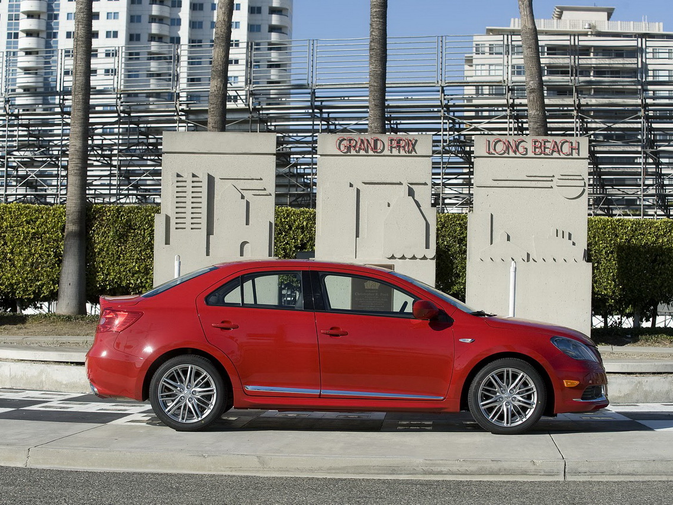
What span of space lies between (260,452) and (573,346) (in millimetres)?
3001

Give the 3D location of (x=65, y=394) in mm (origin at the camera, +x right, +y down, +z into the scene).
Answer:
(-3375, 1768, 10036)

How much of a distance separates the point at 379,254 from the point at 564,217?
3.38m

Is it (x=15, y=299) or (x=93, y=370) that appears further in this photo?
(x=15, y=299)

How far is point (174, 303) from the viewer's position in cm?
734

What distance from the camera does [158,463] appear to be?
6160 millimetres

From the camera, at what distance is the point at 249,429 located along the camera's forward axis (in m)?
7.33

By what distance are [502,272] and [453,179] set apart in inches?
474

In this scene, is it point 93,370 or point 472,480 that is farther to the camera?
point 93,370

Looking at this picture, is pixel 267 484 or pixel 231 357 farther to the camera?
pixel 231 357

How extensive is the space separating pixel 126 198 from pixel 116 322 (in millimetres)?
22440

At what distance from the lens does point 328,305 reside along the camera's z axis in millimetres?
7332

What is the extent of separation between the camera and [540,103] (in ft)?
56.1

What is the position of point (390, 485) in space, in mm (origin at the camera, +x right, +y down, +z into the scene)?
(383, 1653, 5736)

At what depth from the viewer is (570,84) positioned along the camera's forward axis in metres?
25.4

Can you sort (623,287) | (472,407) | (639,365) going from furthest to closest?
(623,287), (639,365), (472,407)

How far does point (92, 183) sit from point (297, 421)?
24.3m

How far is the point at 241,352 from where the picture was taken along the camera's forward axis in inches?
282

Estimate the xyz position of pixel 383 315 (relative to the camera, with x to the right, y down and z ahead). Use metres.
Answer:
(0.42, 0.56, 7.26)

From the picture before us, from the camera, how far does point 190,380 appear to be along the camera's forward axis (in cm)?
718

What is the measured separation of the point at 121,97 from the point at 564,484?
24.2 meters

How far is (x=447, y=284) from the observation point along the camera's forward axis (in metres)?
17.1

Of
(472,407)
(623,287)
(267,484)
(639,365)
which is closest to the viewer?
(267,484)
